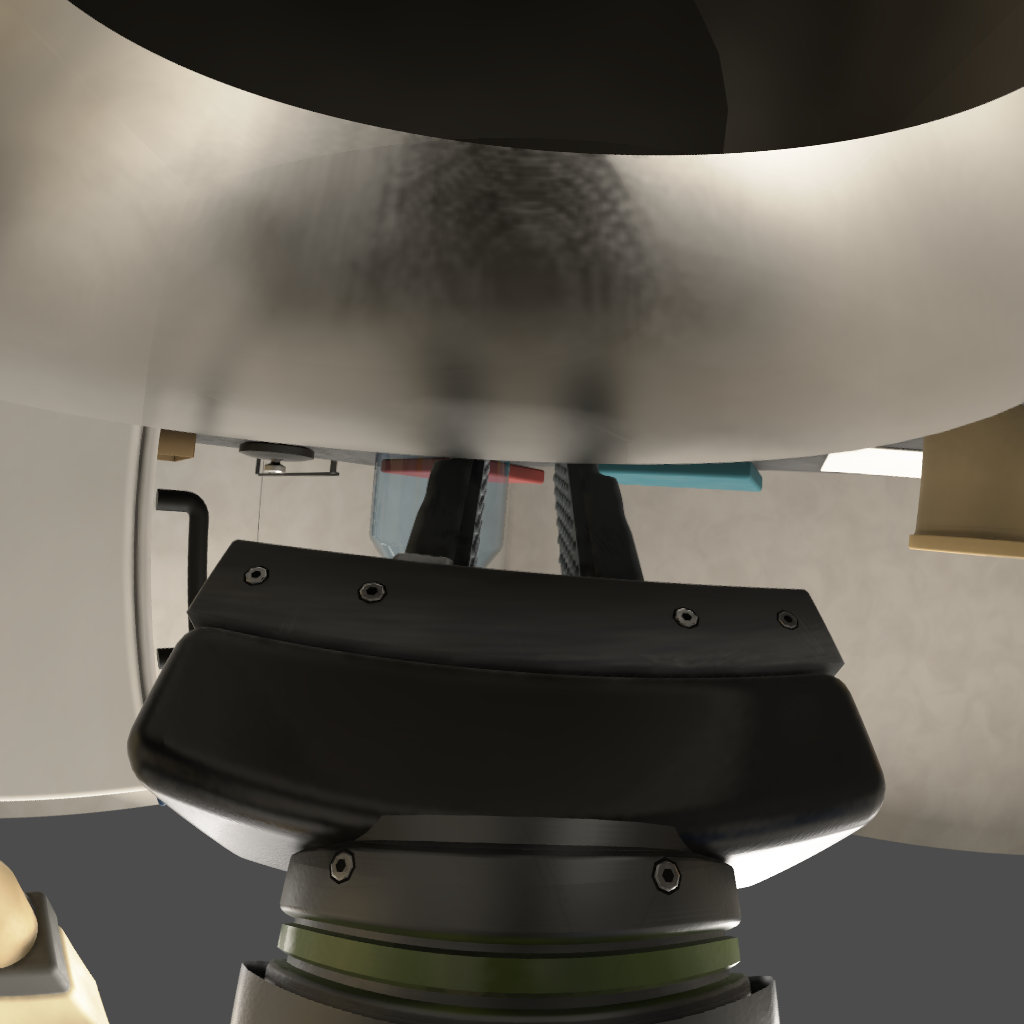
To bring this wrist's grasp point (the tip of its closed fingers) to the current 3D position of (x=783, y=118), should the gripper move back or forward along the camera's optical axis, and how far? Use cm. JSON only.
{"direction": "back", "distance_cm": 12.7}

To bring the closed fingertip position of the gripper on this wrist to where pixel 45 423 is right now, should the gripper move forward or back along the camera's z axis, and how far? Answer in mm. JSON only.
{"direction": "forward", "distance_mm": 28}

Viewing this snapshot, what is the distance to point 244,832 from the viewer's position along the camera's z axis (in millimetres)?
46

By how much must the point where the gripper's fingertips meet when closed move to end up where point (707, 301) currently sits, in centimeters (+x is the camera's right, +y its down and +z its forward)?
(0.8, 0.9, -13.7)

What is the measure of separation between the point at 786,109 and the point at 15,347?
91 millimetres

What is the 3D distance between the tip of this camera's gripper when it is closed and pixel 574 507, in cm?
4.9

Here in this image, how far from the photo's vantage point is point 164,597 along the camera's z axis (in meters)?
2.934

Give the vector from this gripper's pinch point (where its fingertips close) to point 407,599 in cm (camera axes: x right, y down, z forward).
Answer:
(-2.0, 3.5, -9.1)

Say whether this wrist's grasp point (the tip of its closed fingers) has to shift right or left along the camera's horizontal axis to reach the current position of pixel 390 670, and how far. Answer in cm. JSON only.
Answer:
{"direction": "left", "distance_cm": 2.0}

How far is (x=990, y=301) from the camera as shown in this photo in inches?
0.58

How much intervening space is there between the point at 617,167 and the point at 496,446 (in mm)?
87

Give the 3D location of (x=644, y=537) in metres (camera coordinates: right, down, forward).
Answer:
(1.338, 0.257, 4.680)

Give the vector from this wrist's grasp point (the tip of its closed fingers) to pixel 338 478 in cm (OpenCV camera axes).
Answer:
(-157.1, -28.1, 394.0)

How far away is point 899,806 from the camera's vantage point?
266.6 cm

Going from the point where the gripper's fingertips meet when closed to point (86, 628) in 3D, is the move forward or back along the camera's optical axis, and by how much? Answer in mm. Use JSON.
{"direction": "forward", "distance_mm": 54}

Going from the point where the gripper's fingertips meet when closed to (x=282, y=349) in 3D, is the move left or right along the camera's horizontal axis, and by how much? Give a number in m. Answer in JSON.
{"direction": "left", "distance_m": 0.026}

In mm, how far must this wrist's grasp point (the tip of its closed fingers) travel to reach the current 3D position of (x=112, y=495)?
270

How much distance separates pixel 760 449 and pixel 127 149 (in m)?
0.083

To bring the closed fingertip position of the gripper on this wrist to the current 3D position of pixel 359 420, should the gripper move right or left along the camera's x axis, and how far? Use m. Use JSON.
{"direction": "left", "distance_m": 0.031}

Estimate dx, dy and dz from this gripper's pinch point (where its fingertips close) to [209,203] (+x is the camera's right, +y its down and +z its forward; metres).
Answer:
(-0.019, 0.006, -0.146)
